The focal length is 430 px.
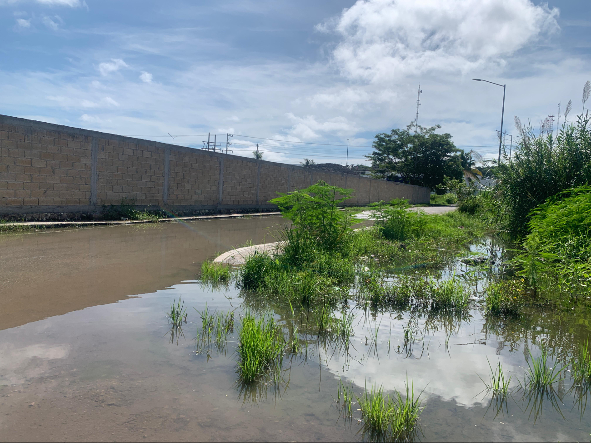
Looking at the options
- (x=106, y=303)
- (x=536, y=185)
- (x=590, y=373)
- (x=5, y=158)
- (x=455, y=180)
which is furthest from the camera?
(x=455, y=180)

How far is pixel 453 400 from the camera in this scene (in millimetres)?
2939

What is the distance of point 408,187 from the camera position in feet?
159

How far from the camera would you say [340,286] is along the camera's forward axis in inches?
235

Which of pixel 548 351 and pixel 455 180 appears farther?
pixel 455 180

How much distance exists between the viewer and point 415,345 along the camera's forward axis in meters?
3.94

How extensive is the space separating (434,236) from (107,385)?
31.9 feet

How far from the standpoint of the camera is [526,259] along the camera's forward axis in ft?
20.4

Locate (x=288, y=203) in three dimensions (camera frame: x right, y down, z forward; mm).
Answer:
(-119, -320, 7816)

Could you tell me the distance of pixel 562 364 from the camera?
3592 mm

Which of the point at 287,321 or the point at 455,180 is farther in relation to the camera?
the point at 455,180

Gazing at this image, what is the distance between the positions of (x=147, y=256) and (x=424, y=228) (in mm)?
7148

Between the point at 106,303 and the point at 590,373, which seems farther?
the point at 106,303

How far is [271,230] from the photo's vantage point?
14125 millimetres

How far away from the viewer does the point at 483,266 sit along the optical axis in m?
7.76

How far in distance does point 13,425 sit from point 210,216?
51.0 feet

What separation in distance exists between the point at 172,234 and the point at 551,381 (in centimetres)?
999

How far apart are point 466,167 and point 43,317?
210ft

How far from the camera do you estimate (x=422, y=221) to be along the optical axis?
1161 cm

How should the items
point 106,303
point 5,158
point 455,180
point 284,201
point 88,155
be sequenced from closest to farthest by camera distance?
1. point 106,303
2. point 284,201
3. point 5,158
4. point 88,155
5. point 455,180

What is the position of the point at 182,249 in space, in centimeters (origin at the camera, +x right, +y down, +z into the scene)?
(-240, 59, 917)

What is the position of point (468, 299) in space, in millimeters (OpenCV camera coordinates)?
(2147, 973, 5395)

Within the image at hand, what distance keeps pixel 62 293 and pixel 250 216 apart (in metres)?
14.8
